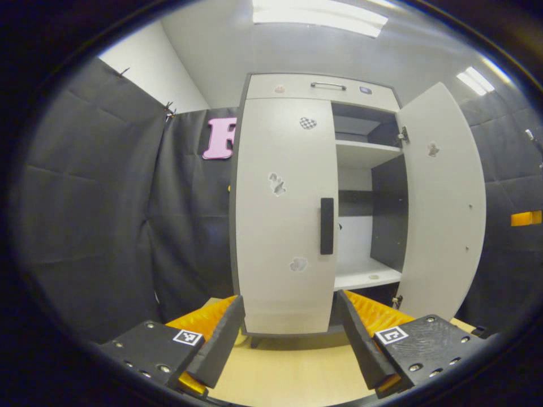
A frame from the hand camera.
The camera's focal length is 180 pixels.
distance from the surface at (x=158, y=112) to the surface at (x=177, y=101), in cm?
80.7 centimeters.
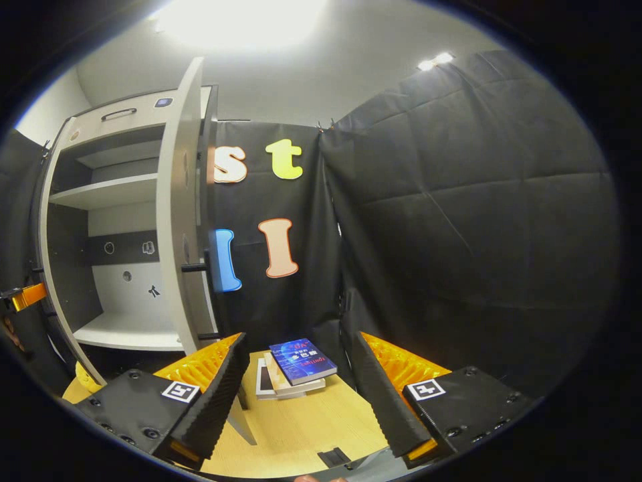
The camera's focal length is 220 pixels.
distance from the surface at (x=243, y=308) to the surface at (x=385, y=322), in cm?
66.3 centimeters.
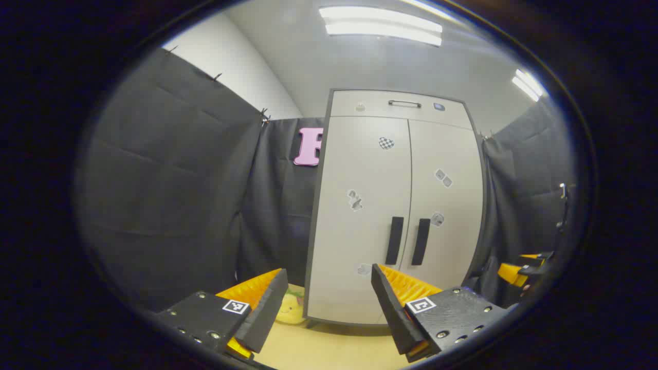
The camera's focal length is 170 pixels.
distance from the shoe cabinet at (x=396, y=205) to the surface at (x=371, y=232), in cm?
10.3 centimeters.
